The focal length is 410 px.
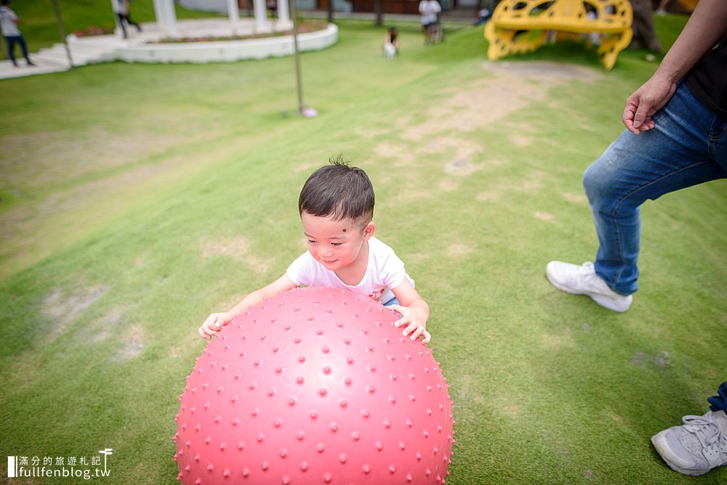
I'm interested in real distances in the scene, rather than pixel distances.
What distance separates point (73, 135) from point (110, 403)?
6538 millimetres

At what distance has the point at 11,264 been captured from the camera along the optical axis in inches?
141

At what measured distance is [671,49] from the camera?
1.67 m

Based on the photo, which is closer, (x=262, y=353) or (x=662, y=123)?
(x=262, y=353)

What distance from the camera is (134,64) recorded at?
12.6 metres

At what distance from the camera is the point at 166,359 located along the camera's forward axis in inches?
90.7

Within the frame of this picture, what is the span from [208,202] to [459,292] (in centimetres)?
259

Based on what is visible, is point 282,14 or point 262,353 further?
point 282,14

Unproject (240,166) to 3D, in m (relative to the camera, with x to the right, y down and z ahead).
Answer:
(-1.48, -0.91, 4.88)

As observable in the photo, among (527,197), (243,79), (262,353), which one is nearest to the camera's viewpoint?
(262,353)

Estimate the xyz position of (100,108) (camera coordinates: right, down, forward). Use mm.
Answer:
(-5376, -2744, 8289)

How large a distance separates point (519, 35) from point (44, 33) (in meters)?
17.3

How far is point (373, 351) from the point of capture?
4.42ft

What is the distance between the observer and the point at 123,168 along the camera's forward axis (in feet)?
18.9

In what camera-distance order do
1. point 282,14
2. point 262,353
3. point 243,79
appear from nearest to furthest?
point 262,353, point 243,79, point 282,14

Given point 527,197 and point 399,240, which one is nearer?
point 399,240

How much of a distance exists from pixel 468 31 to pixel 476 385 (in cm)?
1429

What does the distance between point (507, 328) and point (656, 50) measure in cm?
1346

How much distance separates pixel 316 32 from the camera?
656 inches

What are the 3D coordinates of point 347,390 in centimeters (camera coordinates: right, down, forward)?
(-5, 45, 123)

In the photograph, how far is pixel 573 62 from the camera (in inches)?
359

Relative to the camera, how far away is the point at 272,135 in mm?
6930

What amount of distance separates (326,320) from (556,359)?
1548 millimetres
